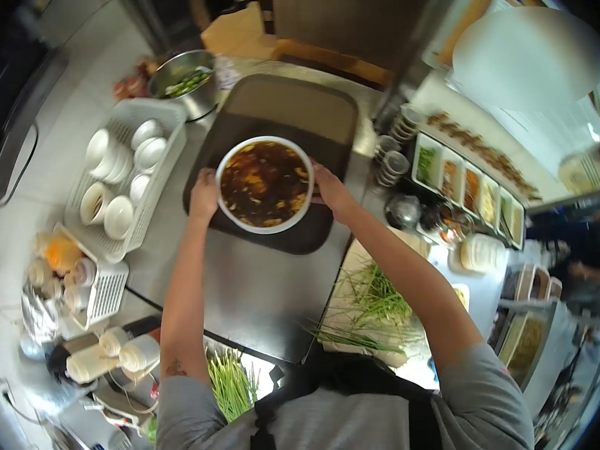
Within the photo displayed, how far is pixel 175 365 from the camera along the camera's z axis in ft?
0.793

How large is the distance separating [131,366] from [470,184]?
2.832ft

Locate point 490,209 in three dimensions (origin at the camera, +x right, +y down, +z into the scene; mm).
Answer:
(513, -50, 460)

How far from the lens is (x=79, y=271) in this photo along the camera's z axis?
31.2 centimetres

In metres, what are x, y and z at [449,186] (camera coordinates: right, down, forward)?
(0.369, -0.098, 0.475)

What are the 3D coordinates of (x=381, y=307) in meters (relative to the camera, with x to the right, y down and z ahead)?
(0.181, 0.178, 0.463)

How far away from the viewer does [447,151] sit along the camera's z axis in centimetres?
46.6

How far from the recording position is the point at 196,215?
0.385 meters

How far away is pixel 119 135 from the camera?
1.628 ft

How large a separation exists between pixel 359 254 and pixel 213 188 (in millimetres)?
332

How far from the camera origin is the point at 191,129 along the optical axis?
0.553 meters

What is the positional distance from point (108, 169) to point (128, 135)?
0.182 metres

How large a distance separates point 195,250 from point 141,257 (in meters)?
0.316

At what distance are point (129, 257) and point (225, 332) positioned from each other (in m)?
0.320

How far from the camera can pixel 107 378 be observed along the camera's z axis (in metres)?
0.408

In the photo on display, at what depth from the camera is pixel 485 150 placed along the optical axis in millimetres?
381

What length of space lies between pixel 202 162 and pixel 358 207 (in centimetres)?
39.9

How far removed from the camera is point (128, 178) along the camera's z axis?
1.703 ft
